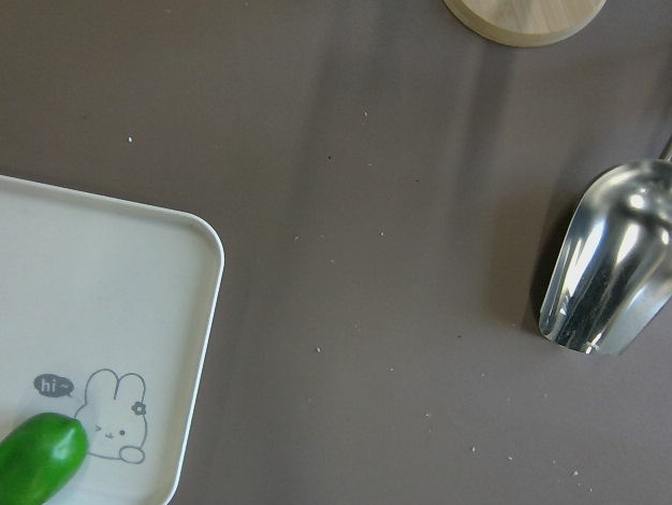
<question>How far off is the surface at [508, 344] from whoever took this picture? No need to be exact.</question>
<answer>0.38 m</answer>
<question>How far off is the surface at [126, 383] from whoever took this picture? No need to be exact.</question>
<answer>0.36 m</answer>
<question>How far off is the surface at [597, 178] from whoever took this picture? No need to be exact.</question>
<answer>0.34 m</answer>
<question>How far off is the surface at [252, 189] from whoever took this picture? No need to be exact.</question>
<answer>0.37 m</answer>
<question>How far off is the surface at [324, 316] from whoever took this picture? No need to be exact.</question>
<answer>0.37 m</answer>
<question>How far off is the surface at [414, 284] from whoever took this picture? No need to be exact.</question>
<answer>0.38 m</answer>
